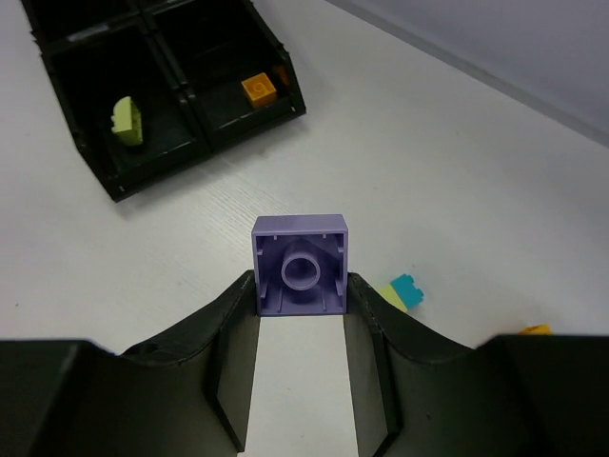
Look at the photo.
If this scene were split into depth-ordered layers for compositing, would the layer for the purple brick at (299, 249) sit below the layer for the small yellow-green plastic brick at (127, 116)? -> no
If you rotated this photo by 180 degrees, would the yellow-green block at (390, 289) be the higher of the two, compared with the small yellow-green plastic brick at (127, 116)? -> yes
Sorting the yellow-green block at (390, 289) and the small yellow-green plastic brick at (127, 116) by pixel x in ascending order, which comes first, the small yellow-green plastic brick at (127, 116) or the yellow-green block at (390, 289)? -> the small yellow-green plastic brick
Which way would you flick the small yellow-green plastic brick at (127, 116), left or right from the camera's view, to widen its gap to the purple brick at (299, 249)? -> left
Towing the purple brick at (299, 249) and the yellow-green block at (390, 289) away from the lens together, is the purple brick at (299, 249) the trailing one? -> yes
